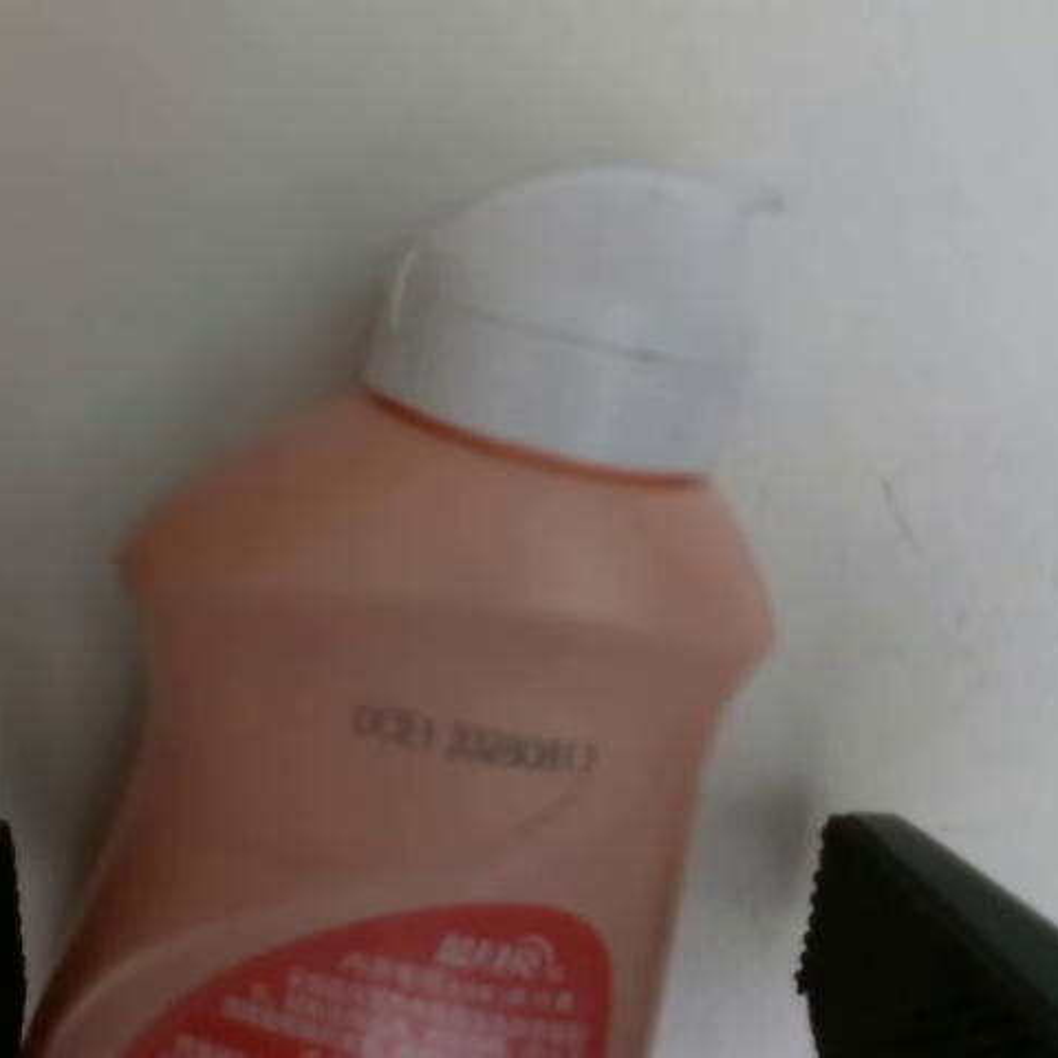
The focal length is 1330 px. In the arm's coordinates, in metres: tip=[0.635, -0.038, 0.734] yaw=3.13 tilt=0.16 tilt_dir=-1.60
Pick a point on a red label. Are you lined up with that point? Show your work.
Red label: at (446, 981)
Where the gripper would land: (416, 863)
Error right in the image: about 0.001 m
Error up in the image: about 0.007 m (measured in the arm's xy plane; from this camera angle, the point appears below the landing spot)
Image right, in the arm's axes = (cos(yaw), sin(yaw)) = (cos(3.13), sin(3.13)) = (-1.000, 0.012)
Image up, in the arm's axes = (-sin(yaw), cos(yaw)) = (-0.012, -1.000)
Move = error right * image right + error up * image up = 0.001 * (-1.000, 0.012) + 0.007 * (-0.012, -1.000) = (-0.001, -0.007) m
New position = tip + move = (0.635, -0.038) + (-0.001, -0.007) = (0.634, -0.045) m
Distance to move = sqrt((-0.001)^2 + (-0.007)^2) = 0.007 m
Lined up (within 0.02 m)? 0.007 < 0.02, so yes
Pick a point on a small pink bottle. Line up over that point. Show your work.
Small pink bottle: at (457, 618)
Where the gripper would land: (416, 863)
Error right in the image: about 0.002 m
Error up in the image: about 0.033 m
Image right, in the arm's axes = (cos(yaw), sin(yaw)) = (cos(3.13), sin(3.13)) = (-1.000, 0.012)
Image up, in the arm's axes = (-sin(yaw), cos(yaw)) = (-0.012, -1.000)
Move = error right * image right + error up * image up = 0.002 * (-1.000, 0.012) + 0.033 * (-0.012, -1.000) = (-0.002, -0.033) m
New position = tip + move = (0.635, -0.038) + (-0.002, -0.033) = (0.633, -0.071) m
Distance to move = sqrt((-0.002)^2 + (-0.033)^2) = 0.033 m
Lined up before the move (within 0.02 m)? 0.033 >= 0.02, so no
